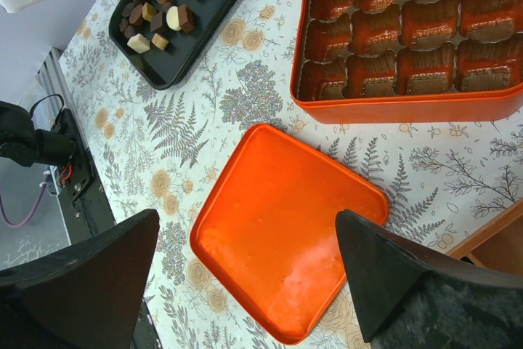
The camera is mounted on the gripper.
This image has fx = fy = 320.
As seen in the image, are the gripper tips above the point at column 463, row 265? yes
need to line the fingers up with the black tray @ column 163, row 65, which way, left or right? left
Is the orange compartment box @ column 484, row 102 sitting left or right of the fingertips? right
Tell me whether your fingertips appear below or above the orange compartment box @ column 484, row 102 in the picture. below
